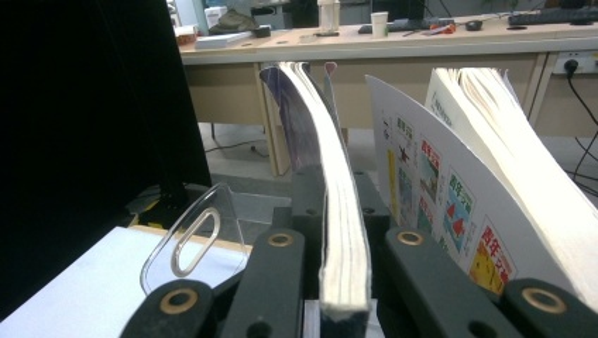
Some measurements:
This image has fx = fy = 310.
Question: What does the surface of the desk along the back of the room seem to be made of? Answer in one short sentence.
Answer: The desk surface seems to be made of wood or a wood-look laminate.

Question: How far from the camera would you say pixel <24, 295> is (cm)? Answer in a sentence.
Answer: Measured from the camera, pixel <24, 295> is 112.8 cm away.

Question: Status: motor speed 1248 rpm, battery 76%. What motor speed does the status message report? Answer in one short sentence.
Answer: The reported motor speed is 1248 rpm.

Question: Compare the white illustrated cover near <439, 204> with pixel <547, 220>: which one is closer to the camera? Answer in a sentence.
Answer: Of the white illustrated cover near <439, 204> and pixel <547, 220>, the camera is closer to pixel <547, 220>.

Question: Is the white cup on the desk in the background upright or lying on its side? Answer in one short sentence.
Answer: The white cup is upright.

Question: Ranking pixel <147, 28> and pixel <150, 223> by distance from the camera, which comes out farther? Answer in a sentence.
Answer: For pixel <147, 28> versus pixel <150, 223>, the deeper object is pixel <150, 223>.

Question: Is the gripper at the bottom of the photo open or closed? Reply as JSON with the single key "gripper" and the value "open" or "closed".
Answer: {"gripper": "open"}

